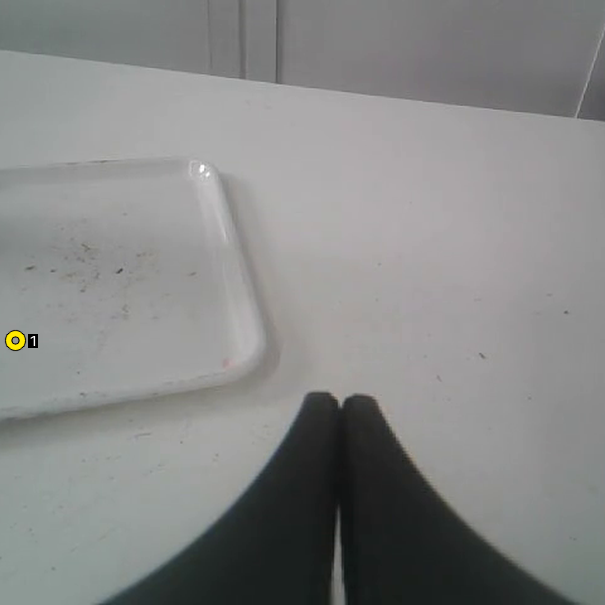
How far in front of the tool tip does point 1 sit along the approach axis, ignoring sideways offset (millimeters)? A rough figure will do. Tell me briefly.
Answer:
That'd be 215 mm.
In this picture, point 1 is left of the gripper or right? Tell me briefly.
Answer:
Going by the photo, left.
